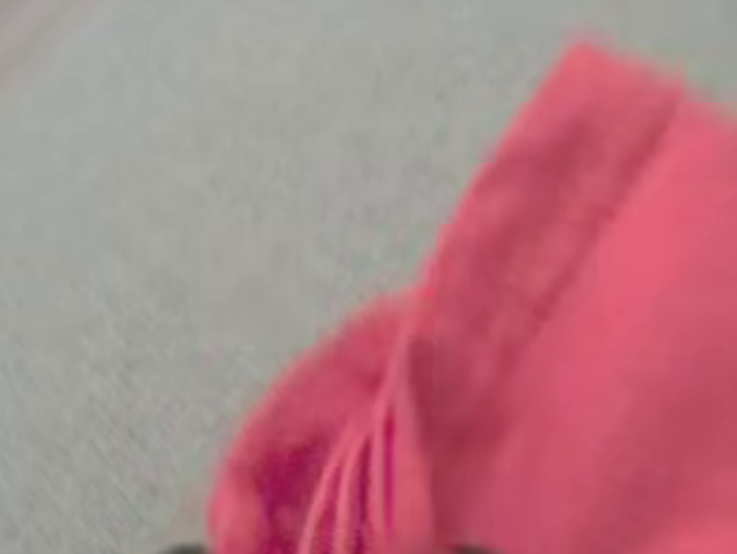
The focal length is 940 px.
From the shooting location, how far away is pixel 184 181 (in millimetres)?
275

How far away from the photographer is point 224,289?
24.2cm

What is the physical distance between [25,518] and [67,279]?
0.240ft

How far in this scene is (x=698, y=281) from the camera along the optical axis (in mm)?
165

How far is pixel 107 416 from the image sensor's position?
0.235 metres

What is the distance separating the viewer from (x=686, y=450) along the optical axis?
0.513ft

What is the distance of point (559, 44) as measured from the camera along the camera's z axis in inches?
9.71

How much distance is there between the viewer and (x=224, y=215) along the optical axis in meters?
0.259

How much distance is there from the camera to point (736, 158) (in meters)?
0.177

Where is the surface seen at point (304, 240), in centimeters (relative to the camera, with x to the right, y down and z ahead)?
(-1.6, -0.9, 24.1)

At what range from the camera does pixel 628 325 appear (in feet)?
0.537

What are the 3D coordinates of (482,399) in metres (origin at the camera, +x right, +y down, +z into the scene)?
(0.020, 0.021, 0.163)

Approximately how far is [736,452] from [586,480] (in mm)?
26

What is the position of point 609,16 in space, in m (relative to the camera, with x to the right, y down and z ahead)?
(0.057, -0.060, 0.247)
